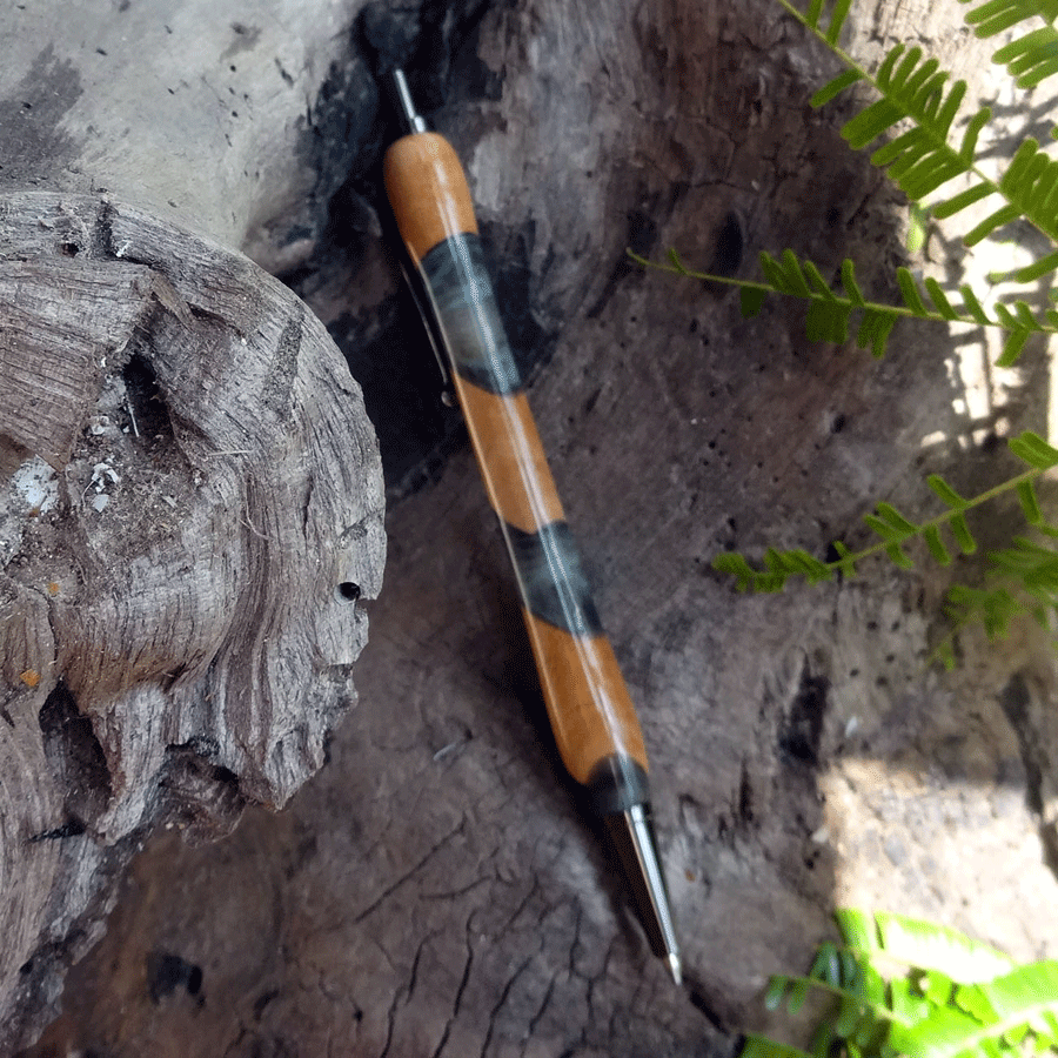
Question: Let me check the distance from the pen nib at (647, 879) to the pen at (531, 513).
Answer: about 0.060 m

Question: Can you tell how far the pen at (531, 513) is from the camera?
Answer: about 0.178 m

Question: Quick one: depth of the fern frond at (931, 534)?
Answer: about 0.168 m

Question: The pen clip at (429, 328) — depth?
Answer: about 0.179 m

Question: How far is the fern frond at (931, 534) from pixel (151, 67)?
Answer: about 0.131 m

Question: Pixel (641, 474) and pixel (151, 67): which is further from the camera?
Answer: pixel (641, 474)

